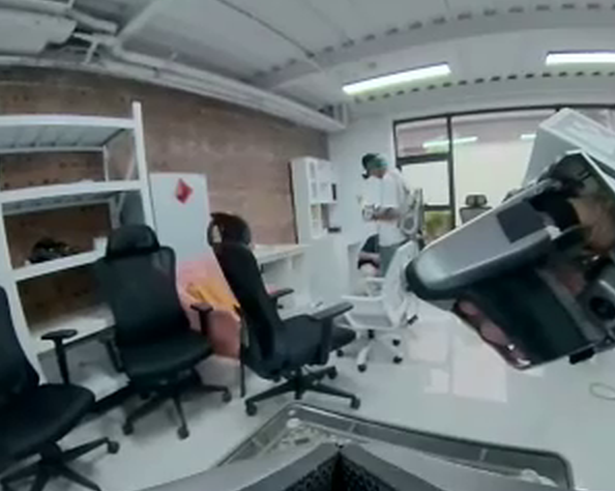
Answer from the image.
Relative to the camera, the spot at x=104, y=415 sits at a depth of 5 ft.
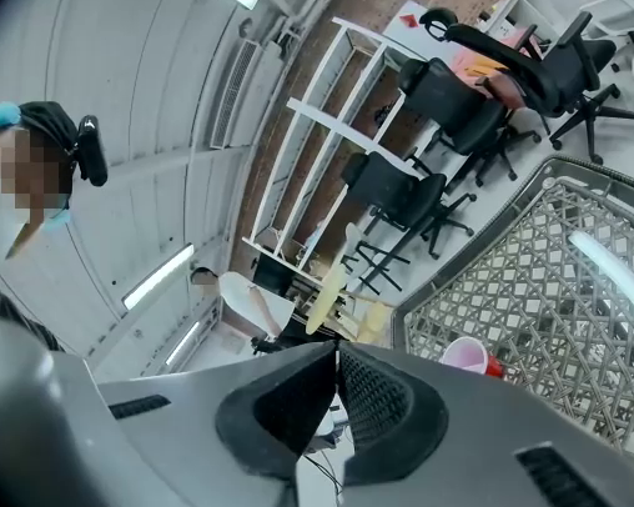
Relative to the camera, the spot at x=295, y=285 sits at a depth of 11 ft.
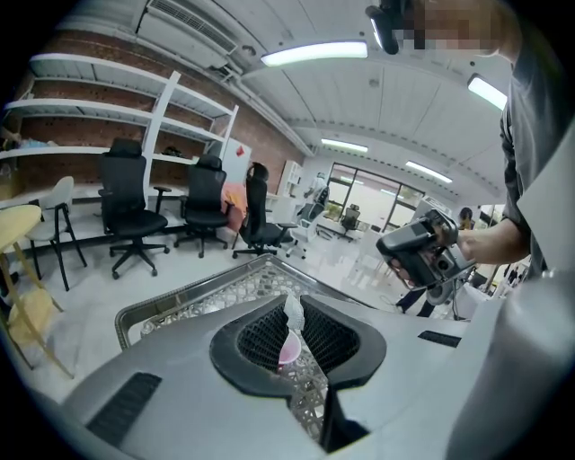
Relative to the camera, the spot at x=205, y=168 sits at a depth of 5 ft.
